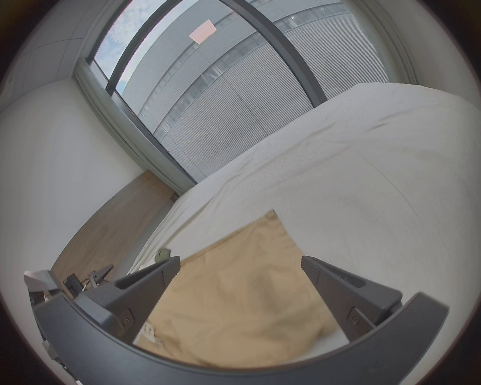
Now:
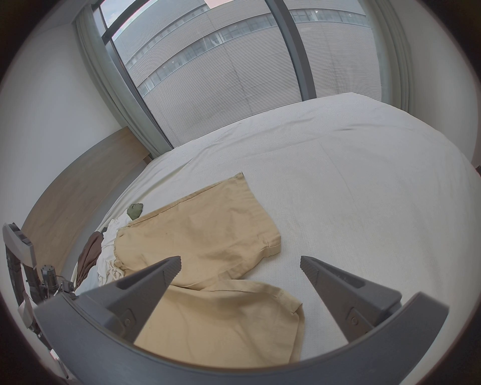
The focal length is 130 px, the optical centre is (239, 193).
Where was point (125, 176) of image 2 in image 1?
[153, 217]
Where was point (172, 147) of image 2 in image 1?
[195, 182]
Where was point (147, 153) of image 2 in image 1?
[172, 191]
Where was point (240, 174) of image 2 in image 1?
[270, 212]
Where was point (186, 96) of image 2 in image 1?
[199, 131]
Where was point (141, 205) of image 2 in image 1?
[168, 251]
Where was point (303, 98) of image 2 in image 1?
[314, 104]
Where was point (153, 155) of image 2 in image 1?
[178, 193]
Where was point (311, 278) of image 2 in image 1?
on the gripper
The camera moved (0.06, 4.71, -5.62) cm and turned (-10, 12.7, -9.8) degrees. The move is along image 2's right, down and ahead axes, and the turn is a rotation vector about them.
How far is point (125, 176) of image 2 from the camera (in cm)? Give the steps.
In image 1: (153, 217)
Lens distortion: too large to triangulate
Depth by eye ~ 93.4 cm
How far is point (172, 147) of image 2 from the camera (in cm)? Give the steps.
In image 1: (195, 182)
Lens distortion: too large to triangulate
Depth by eye ~ 123.1 cm
